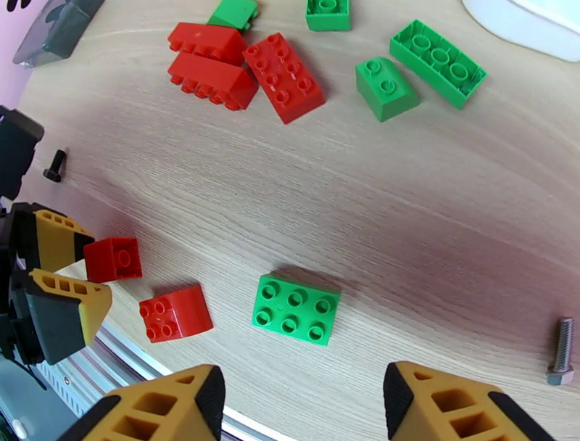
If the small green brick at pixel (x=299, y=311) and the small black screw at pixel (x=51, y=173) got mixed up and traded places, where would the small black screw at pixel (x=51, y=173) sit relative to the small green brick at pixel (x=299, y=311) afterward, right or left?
right

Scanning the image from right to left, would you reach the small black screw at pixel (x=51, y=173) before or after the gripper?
after

